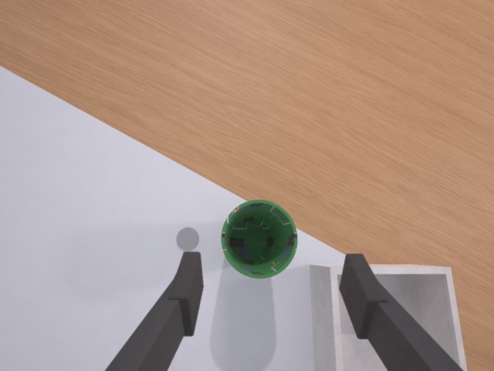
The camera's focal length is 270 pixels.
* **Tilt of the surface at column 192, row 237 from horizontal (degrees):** 0
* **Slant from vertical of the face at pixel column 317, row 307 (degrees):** 0
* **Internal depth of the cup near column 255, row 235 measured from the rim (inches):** 3
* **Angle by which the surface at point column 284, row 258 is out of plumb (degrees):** 7
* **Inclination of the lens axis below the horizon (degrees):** 75
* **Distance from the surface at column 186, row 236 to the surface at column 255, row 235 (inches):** 3
